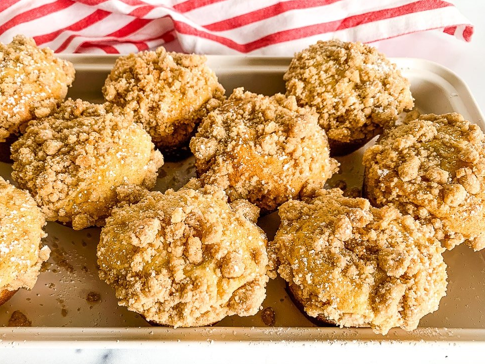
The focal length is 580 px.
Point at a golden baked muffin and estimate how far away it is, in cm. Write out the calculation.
Pixel: (358, 262)
Edge pixels: (278, 231), (443, 294)
Apparent size = sqrt((443 - 278)**2 + (294 - 231)**2) = 177 px
True size ~ 8.2 cm
Depth = focal length * true size / apparent size = 580 * 8.2 / 177 = 26.9 cm
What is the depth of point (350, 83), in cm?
32.0
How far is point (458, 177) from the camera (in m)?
0.282
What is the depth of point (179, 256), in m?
0.265
